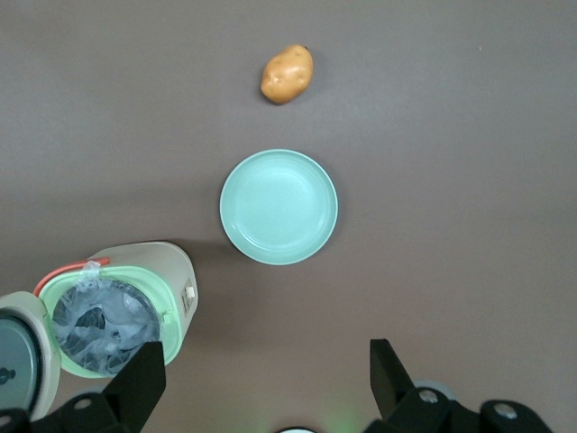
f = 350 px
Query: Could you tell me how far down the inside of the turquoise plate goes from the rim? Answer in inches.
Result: 0.5
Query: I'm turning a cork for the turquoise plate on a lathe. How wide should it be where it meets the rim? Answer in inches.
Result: 7.3
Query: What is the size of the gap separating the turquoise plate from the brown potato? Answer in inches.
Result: 2.9
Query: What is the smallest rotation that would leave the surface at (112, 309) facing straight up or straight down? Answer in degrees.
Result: 1
